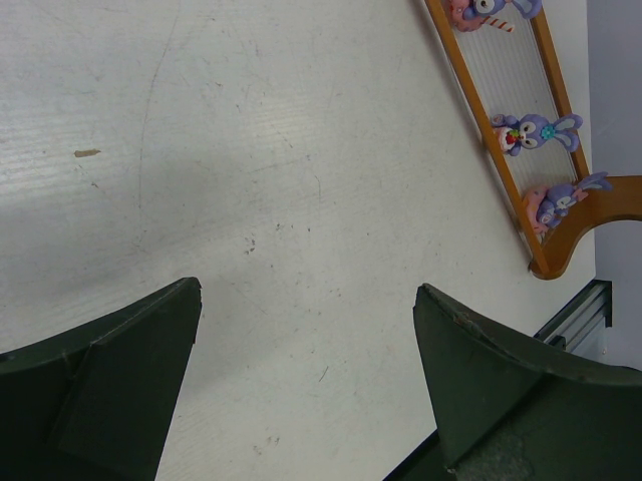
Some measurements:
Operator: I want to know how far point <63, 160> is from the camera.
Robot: I'd say 20.3 cm.
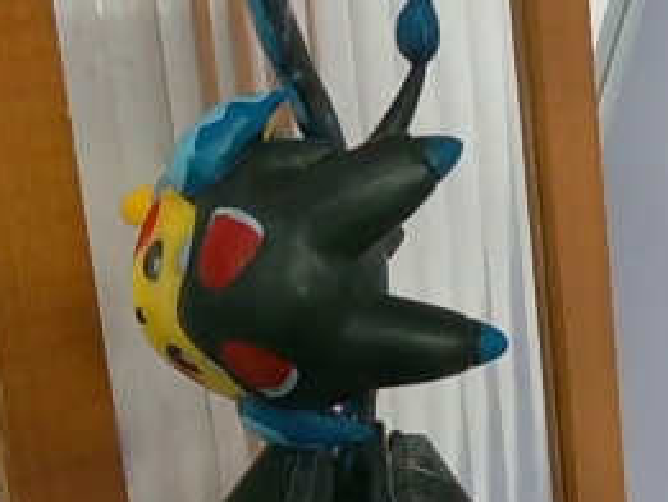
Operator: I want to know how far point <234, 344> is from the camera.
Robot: I'd say 11.8 cm.
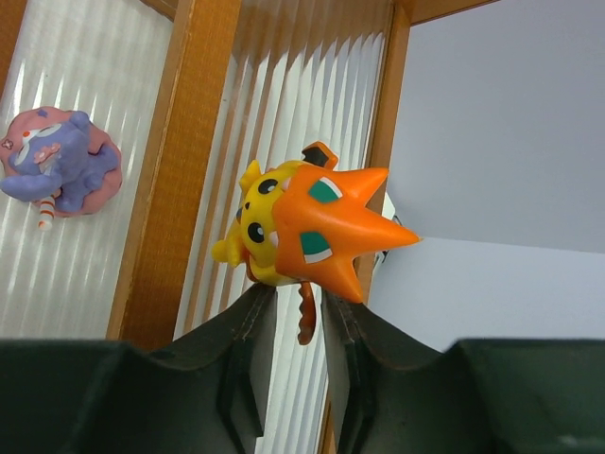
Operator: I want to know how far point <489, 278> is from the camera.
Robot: I'd say 50.7 cm.
